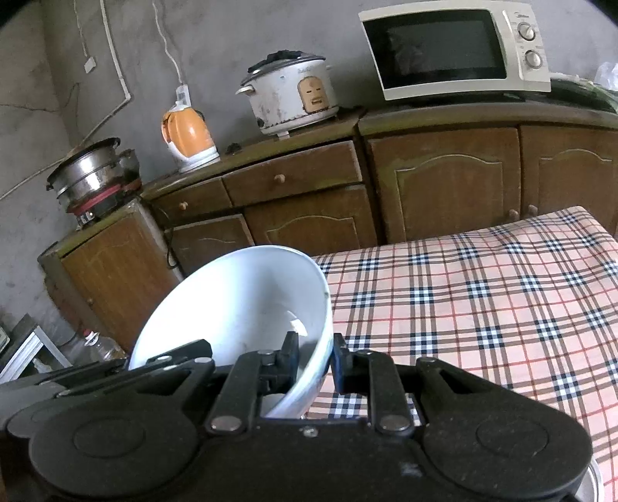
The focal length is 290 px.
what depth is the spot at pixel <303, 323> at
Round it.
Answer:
About 16 cm
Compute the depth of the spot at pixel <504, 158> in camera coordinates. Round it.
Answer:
About 52 cm
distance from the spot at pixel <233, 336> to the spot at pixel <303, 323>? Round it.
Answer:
About 5 cm
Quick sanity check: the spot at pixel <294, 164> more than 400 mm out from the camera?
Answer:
Yes
